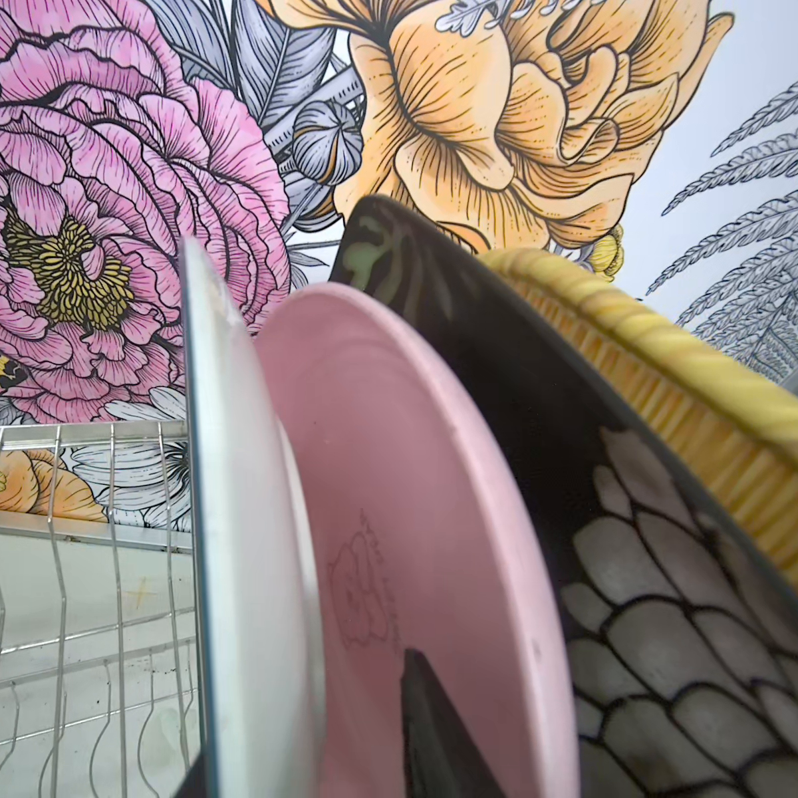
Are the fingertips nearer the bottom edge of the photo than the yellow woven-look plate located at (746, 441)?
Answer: Yes.
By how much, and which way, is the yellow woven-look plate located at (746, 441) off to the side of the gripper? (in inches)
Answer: 3.4 in to the right.
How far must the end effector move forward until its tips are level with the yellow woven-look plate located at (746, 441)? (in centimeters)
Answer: 2.0 cm.
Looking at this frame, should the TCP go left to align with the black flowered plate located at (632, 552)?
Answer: No.
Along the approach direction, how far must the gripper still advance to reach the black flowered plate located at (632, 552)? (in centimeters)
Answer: 0.6 cm.
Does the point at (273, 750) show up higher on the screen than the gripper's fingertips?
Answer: No.
